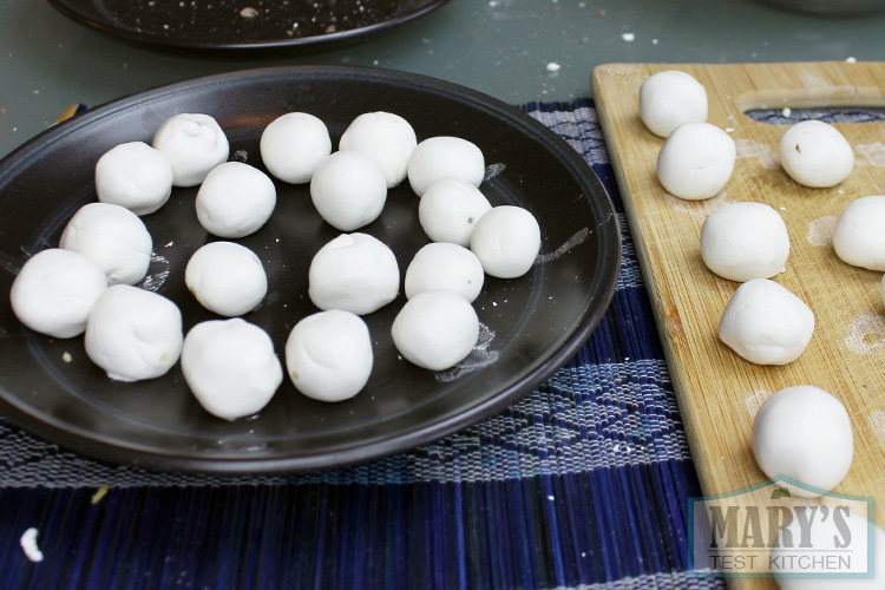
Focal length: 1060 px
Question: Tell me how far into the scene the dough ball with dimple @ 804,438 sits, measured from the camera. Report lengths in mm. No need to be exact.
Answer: Close to 352 millimetres.

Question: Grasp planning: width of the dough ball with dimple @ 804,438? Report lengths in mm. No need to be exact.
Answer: Approximately 37 millimetres.

